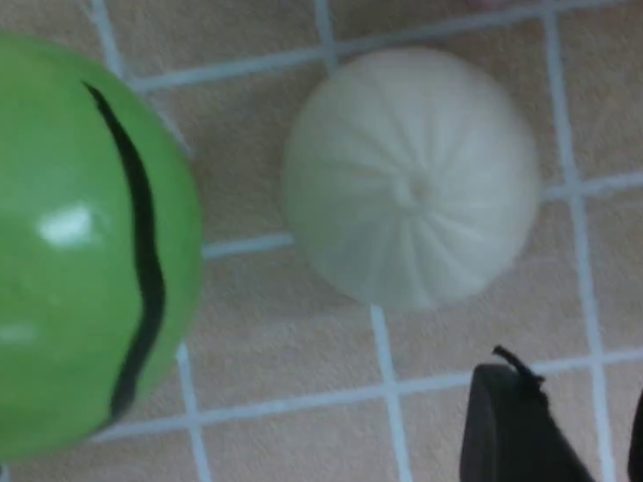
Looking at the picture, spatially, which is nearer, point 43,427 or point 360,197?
point 43,427

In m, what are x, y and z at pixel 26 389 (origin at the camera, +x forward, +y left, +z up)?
(0.120, 0.046, -0.023)

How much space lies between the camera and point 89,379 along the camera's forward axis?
0.409 ft

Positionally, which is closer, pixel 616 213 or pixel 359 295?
pixel 359 295

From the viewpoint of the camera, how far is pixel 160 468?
193 millimetres

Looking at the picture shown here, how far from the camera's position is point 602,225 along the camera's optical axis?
0.18 metres

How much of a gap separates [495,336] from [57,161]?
114 mm

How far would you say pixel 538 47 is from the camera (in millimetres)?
178

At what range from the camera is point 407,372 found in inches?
7.47

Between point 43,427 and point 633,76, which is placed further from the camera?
point 633,76

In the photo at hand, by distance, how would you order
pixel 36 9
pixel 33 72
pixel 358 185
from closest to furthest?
pixel 33 72, pixel 358 185, pixel 36 9

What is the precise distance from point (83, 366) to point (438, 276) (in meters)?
0.07

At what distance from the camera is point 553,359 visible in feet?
0.62

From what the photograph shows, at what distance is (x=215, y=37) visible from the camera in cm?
17.6

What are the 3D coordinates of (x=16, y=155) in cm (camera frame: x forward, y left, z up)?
(11.4, 4.5, 1.3)

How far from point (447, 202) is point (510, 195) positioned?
1.3 centimetres

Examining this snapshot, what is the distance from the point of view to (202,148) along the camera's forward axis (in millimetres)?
180

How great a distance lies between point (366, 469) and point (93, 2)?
0.13 metres

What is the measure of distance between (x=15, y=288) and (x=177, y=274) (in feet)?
0.10

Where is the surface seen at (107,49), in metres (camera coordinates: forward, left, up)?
(0.176, 0.049, 0.044)

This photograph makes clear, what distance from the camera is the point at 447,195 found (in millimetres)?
146

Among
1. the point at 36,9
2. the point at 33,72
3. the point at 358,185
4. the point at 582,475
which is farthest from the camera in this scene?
the point at 36,9
